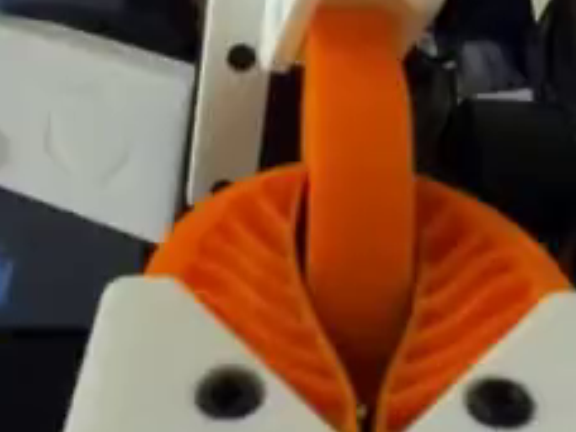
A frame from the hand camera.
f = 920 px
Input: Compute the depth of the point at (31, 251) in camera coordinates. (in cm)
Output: 230.0 centimetres
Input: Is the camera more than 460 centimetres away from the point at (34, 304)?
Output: No
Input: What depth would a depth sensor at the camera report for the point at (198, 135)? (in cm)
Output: 26.0 centimetres
